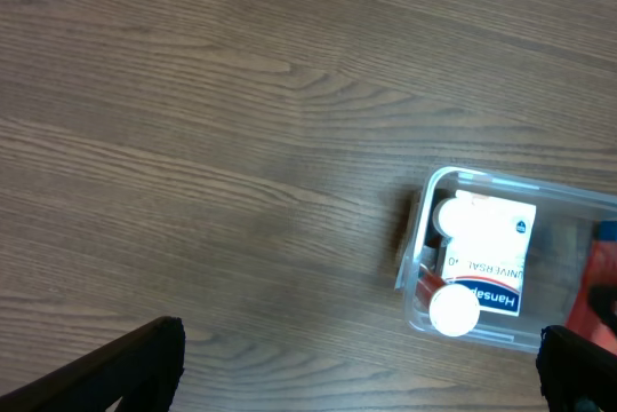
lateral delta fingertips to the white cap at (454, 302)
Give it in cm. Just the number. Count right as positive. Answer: +6
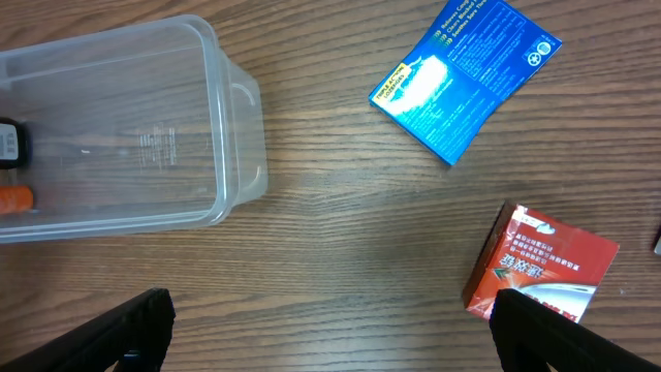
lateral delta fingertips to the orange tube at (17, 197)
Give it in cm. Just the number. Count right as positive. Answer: -32
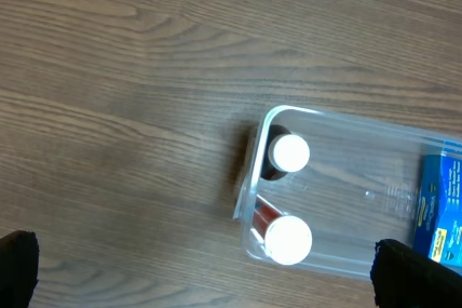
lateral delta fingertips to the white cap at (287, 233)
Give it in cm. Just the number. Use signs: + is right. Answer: +6
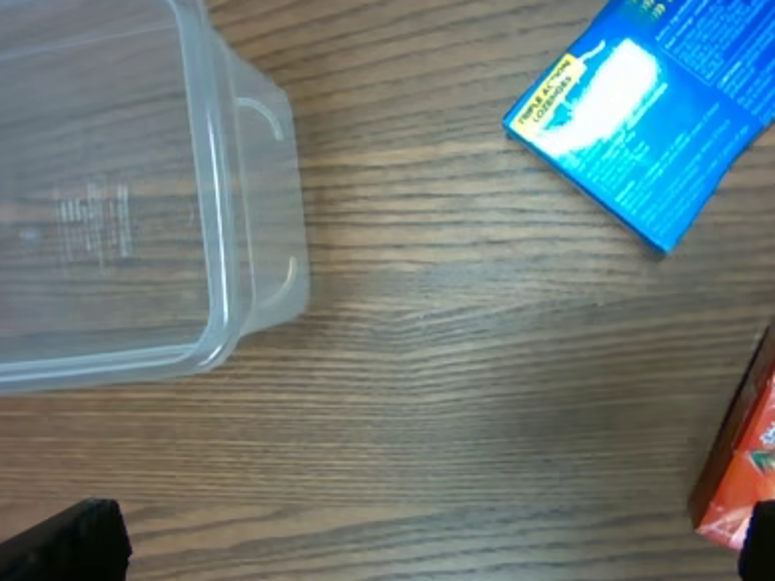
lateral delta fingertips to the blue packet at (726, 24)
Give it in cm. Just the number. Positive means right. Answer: +11
